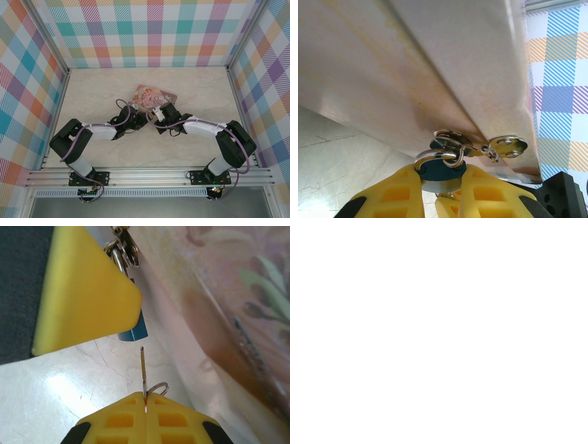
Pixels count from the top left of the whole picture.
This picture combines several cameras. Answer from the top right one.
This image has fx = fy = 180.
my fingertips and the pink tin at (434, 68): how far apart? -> 66 mm
